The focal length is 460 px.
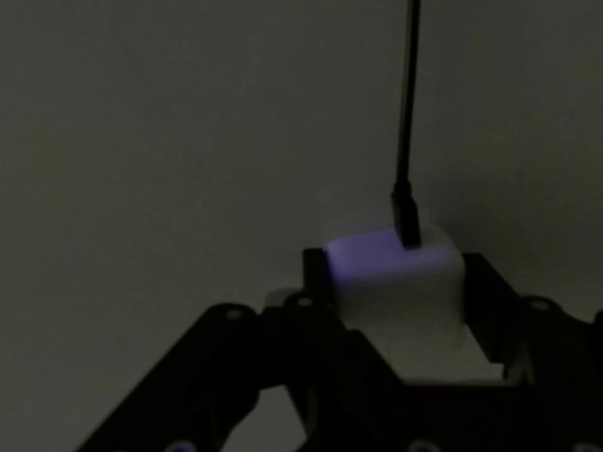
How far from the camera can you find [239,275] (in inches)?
7.03

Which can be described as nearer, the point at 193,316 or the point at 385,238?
the point at 385,238

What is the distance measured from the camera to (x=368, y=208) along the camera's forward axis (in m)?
0.167

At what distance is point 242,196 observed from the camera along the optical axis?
0.535 feet

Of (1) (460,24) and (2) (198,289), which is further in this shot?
(2) (198,289)

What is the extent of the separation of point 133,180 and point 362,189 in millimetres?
79

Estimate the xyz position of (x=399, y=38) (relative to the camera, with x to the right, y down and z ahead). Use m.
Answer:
(0.030, -0.057, 0.140)

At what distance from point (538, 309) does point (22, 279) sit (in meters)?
0.178

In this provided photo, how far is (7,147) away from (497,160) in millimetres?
164

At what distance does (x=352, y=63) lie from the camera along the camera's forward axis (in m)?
0.143

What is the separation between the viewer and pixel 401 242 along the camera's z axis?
15.8 cm

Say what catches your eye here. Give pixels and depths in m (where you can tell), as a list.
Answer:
- black cable (409, 100)
- dark connector (407, 220): 0.151 m
- small white plug (404, 307): 0.152 m

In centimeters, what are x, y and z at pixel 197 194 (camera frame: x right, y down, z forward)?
(-3.6, -1.1, 16.2)

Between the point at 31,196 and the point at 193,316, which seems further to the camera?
the point at 193,316

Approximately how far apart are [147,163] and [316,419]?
10.0 centimetres

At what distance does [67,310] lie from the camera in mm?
185

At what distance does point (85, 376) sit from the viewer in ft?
0.664

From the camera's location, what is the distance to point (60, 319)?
0.614 ft
